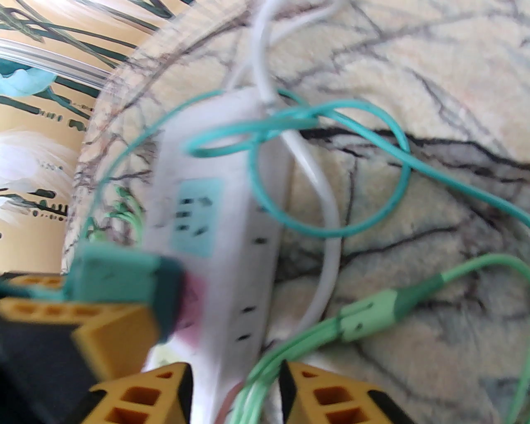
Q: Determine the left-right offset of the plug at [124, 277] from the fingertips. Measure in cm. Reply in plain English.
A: Approximately 4.6 centimeters left.
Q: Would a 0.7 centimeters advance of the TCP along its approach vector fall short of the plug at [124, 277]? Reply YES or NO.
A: YES
